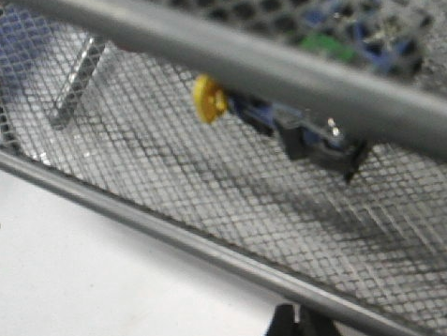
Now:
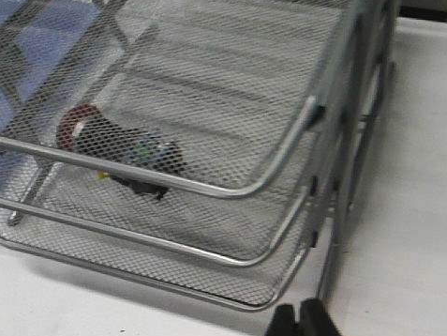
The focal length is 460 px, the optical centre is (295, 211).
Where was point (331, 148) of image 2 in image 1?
out of view
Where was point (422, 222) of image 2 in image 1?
out of view
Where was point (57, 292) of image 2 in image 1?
[132, 259]
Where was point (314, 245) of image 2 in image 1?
out of view
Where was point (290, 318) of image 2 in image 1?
on the gripper
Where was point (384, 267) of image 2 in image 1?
out of view
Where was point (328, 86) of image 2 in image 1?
out of view
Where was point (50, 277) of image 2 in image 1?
[119, 231]
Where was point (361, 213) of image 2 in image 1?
out of view
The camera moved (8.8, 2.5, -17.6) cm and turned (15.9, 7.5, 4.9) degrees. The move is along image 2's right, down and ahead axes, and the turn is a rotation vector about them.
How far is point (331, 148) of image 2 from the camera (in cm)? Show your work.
Match in image 1: out of view, so can't triangulate
Depth ≈ 27.2 cm
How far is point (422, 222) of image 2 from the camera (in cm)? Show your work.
Match in image 1: out of view, so can't triangulate
Depth ≈ 38.8 cm
